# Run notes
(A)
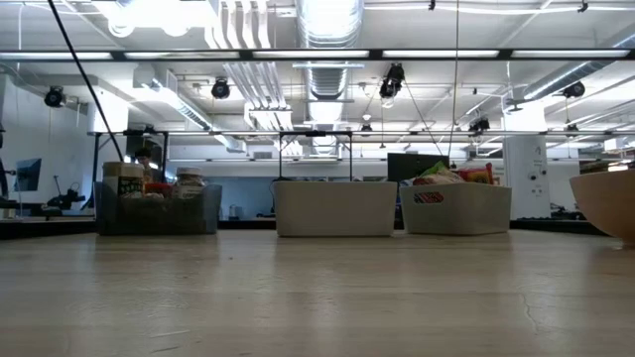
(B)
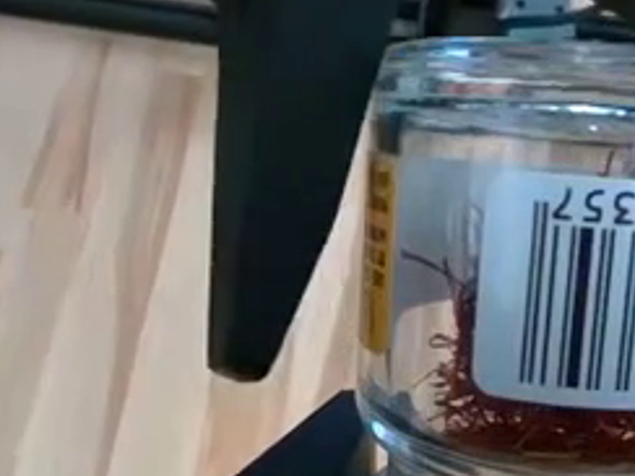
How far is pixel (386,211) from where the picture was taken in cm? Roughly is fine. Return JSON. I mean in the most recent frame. {"value_cm": 8}
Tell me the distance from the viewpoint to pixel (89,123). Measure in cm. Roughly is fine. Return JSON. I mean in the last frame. {"value_cm": 59}
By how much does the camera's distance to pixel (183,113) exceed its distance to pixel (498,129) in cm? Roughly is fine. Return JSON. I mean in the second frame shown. {"value_cm": 53}
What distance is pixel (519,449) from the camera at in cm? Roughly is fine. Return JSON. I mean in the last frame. {"value_cm": 7}
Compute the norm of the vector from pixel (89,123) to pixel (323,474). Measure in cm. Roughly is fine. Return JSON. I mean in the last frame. {"value_cm": 54}
